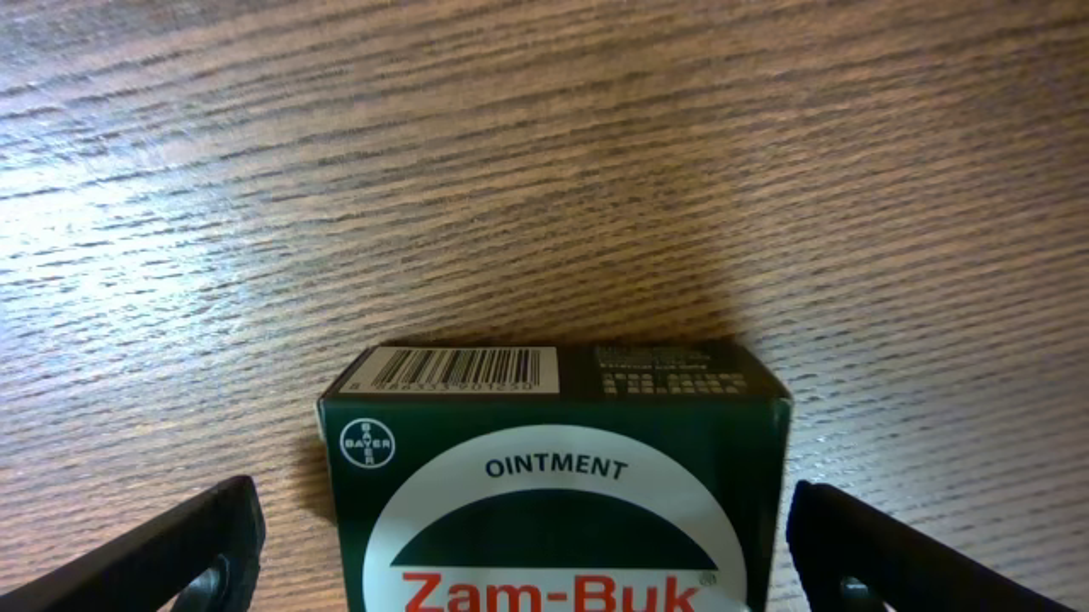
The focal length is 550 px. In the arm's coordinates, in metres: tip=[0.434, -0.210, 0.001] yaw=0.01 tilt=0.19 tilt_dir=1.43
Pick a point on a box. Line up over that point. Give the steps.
Box: pixel (557, 473)
Going straight down, the gripper lands at: (538, 506)
Gap right in the picture ≈ 0.002 m
Gap up in the picture ≈ 0.015 m
Picture right, in the arm's axes = (cos(yaw), sin(yaw)) = (cos(0.01), sin(0.01)) = (1.000, 0.010)
Picture up, in the arm's axes = (-sin(yaw), cos(yaw)) = (-0.010, 1.000)
Move = gap right · picture right + gap up · picture up = 0.002 · (1.000, 0.010) + 0.015 · (-0.010, 1.000) = (0.002, 0.015) m
Target = tip + move = (0.434, -0.210) + (0.002, 0.015) = (0.436, -0.195) m
Distance to move = √(0.002² + 0.015²) = 0.015 m
Lined up before the move (within 0.02 m)? 0.015 < 0.02, so yes
